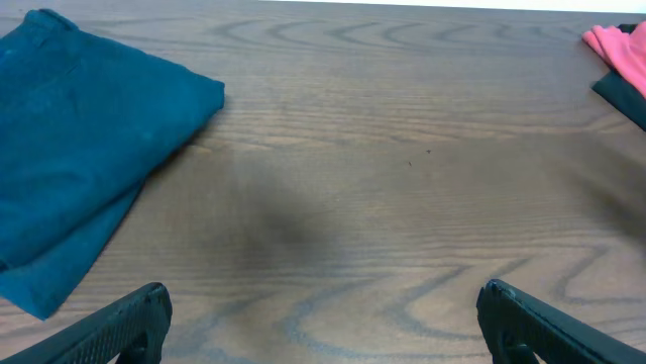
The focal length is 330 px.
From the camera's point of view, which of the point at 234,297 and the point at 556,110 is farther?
the point at 556,110

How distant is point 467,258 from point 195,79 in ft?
1.24

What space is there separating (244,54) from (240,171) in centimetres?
22.5

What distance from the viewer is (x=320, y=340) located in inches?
12.38

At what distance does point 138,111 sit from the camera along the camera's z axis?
13.60 inches

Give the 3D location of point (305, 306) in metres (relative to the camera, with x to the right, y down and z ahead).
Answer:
(-0.020, 0.125, 0.329)

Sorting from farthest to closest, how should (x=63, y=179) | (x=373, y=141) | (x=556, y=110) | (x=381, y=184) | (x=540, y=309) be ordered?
(x=556, y=110) > (x=373, y=141) > (x=381, y=184) > (x=63, y=179) > (x=540, y=309)

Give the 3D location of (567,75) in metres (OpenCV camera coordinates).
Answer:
(0.446, -0.198, 0.597)

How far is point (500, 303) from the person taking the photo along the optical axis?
8.5 centimetres

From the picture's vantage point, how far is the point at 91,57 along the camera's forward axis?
1.220ft

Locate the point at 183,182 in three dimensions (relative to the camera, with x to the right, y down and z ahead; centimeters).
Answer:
(-16.8, 0.0, 38.7)

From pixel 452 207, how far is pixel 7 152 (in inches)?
18.45

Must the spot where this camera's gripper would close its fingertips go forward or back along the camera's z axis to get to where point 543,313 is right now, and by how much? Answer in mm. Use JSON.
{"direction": "back", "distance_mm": 25}

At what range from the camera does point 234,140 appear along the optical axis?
429mm

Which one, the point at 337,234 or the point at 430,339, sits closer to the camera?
the point at 430,339

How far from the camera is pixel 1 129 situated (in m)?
0.31

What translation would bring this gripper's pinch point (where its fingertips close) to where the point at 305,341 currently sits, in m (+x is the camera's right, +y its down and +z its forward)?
(-0.018, 0.118, 0.217)

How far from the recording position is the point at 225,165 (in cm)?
40.6

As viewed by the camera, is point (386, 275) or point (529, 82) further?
point (529, 82)

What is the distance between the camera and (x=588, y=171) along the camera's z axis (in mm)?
476

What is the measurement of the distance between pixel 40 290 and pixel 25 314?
37mm

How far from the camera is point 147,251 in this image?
1.113 feet

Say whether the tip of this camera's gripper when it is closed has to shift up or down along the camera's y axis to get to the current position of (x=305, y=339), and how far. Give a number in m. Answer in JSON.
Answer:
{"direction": "down", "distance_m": 0.116}

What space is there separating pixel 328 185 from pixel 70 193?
26.0cm

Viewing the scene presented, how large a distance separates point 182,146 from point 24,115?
15.0 cm

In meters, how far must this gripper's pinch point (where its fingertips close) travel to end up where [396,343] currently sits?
0.27

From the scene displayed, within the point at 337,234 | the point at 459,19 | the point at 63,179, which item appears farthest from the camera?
the point at 459,19
